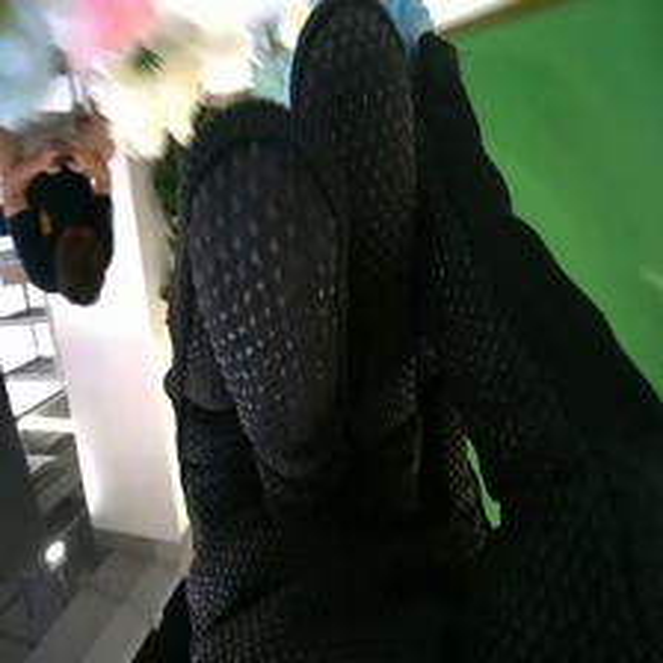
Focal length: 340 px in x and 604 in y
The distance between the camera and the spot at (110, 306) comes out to 285 centimetres.
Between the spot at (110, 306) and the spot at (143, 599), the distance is 149 centimetres.
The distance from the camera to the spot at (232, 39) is 24 centimetres.
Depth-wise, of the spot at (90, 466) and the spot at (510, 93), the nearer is the spot at (510, 93).
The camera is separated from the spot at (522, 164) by 111 centimetres.
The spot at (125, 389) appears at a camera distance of 296 centimetres.
